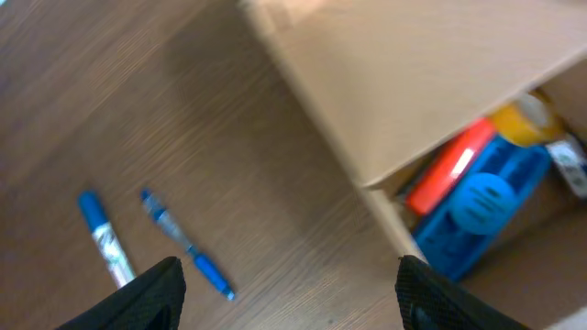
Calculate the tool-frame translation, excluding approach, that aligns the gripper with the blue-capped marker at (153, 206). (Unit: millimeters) 146 millimeters to the left, then 102 millimeters down
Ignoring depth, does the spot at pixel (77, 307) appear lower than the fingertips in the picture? yes
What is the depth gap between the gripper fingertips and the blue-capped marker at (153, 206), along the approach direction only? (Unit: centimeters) about 18.7 centimeters
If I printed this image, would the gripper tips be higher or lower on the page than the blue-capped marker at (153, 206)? lower
